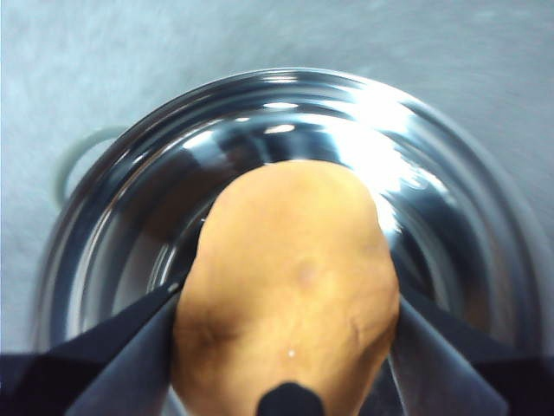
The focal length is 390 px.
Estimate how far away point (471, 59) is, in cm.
36.1
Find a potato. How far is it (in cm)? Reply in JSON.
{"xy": [289, 299], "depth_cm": 8.7}
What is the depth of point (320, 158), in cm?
21.0
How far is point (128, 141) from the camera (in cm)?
21.4
